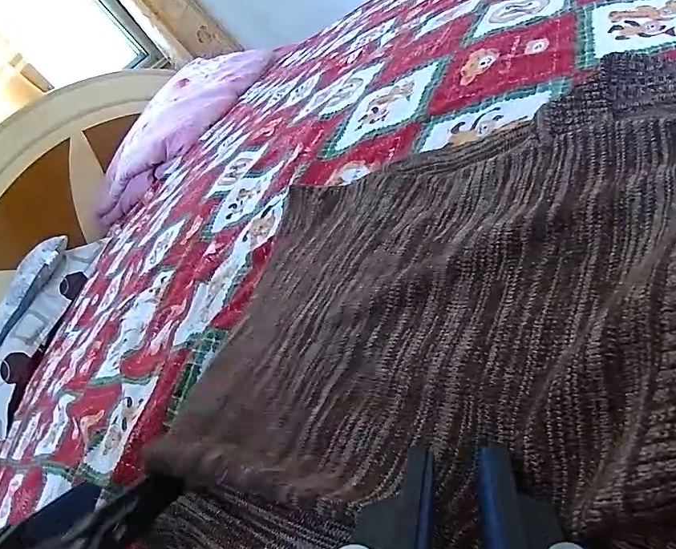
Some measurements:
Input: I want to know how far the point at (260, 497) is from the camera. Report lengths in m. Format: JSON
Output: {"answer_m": 0.151}
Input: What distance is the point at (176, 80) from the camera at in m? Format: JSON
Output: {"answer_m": 1.464}
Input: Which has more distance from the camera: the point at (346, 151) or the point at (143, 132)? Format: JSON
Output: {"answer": "point at (143, 132)"}
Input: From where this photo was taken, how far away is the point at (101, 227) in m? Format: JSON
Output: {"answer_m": 1.449}
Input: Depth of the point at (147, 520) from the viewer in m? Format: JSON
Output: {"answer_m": 0.167}
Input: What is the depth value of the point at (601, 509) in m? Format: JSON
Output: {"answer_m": 0.072}
